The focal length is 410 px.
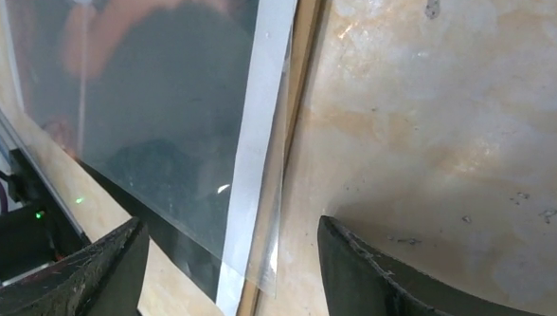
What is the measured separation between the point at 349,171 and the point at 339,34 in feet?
0.143

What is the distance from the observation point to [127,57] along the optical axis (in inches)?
8.19

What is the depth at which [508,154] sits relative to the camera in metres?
0.105

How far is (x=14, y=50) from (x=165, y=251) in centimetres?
23.1

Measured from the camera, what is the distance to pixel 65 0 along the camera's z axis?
0.236 m

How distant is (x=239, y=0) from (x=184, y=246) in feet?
0.454

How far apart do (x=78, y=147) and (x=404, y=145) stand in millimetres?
250

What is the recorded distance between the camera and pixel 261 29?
14.3 centimetres

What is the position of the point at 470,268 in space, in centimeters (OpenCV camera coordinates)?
(5.5, 3.1, 12.0)

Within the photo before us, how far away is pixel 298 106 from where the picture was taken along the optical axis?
0.476ft

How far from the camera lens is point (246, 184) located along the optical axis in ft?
0.573

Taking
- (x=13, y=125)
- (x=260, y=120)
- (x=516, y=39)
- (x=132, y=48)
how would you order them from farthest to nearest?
1. (x=13, y=125)
2. (x=132, y=48)
3. (x=260, y=120)
4. (x=516, y=39)

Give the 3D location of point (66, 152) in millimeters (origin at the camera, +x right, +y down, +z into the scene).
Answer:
(-168, -5, 311)

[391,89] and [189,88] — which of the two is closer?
[391,89]

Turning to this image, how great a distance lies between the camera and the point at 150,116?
8.26 inches

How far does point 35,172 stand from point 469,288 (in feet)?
1.372

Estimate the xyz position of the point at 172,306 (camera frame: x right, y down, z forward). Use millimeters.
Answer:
(-72, 100, 270)

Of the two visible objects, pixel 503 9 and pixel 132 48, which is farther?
pixel 132 48

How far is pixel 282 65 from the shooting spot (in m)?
0.142

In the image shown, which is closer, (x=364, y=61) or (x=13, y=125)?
(x=364, y=61)

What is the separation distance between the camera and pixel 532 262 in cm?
10.9

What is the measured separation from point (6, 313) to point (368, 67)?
4.20 inches

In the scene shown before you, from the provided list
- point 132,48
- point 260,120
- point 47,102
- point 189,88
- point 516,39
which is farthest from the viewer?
point 47,102
